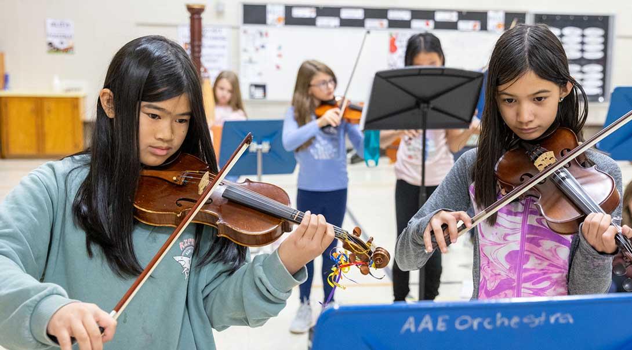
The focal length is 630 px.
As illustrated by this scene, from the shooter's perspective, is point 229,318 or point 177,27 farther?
point 177,27

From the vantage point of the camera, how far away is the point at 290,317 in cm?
339

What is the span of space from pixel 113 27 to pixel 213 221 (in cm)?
745

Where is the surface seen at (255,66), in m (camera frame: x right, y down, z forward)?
(-0.78, -1.41, 8.17)

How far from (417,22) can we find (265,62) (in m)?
2.08

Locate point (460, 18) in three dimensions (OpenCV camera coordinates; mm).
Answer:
(1907, -2068, 8367)

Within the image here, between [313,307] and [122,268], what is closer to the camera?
[122,268]

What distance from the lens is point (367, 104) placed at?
274cm

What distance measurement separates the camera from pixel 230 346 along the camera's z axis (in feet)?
9.89

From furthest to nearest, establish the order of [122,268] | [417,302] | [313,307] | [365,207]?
[365,207], [313,307], [122,268], [417,302]

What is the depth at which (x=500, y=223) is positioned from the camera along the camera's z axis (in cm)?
143

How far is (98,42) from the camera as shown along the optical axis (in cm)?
817

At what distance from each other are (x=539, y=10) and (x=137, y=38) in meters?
8.18

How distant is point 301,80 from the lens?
3.31 m

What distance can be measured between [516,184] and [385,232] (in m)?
3.53

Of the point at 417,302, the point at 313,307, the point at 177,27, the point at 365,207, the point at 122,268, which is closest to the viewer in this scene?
the point at 417,302

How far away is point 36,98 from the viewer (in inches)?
309

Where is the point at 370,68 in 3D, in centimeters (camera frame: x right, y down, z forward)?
(72, -141, 834)

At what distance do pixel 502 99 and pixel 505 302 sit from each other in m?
0.74

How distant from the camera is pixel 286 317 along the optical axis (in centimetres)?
340

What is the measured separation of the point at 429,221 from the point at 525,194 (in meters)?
0.24

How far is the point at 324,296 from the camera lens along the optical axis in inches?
130
